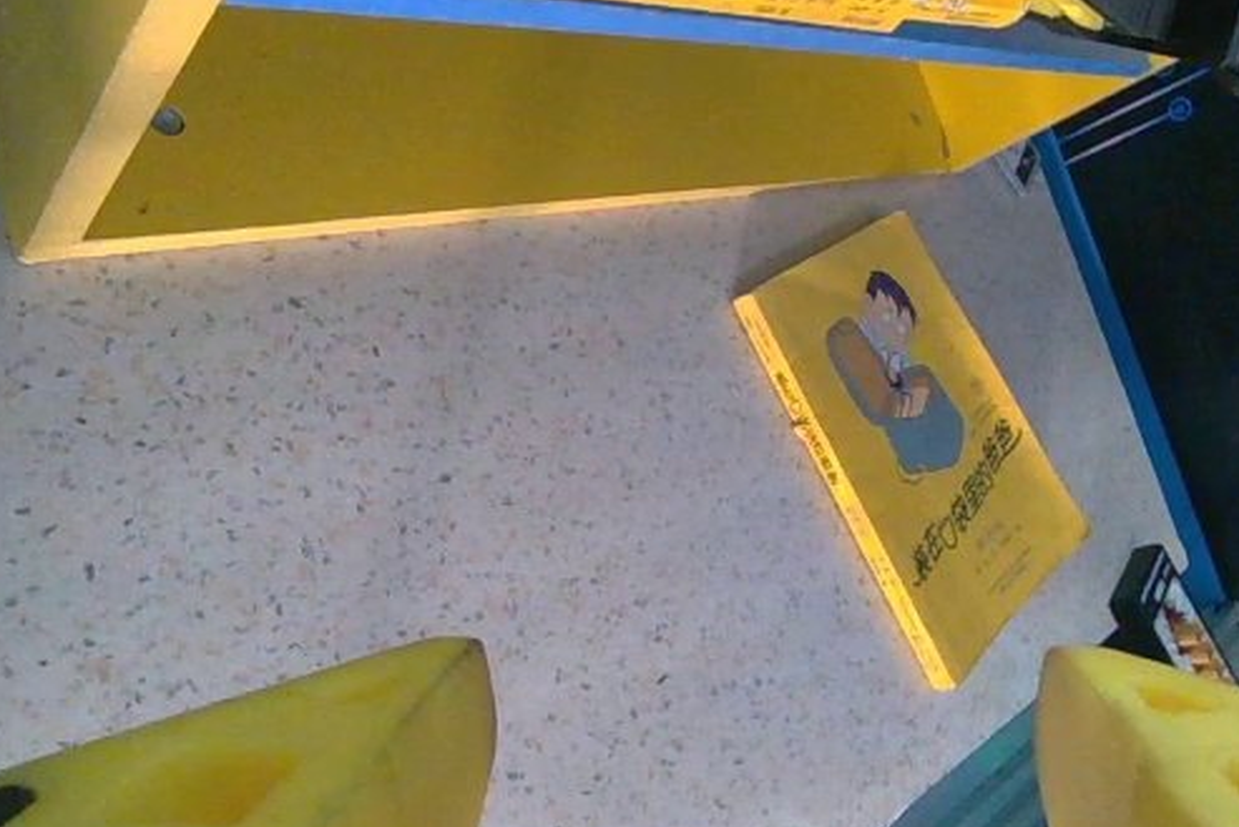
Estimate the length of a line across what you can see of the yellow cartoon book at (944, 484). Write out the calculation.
True size ≈ 20.7 cm
Endpoints: (821, 255), (1013, 611)
Apparent size = √((1013 − 821)² + (611 − 255)²) = 404 px
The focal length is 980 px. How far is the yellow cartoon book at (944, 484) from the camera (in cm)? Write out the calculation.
Depth = focal length × true size ÷ apparent size = 980 × 20.7 ÷ 404 = 50.2 cm
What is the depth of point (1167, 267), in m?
0.758
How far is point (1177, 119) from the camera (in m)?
0.741
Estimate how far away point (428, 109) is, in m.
0.356
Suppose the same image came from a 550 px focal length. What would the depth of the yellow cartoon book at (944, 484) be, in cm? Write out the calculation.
Depth = focal length × true size ÷ apparent size = 550 × 20.7 ÷ 404 = 28.2 cm
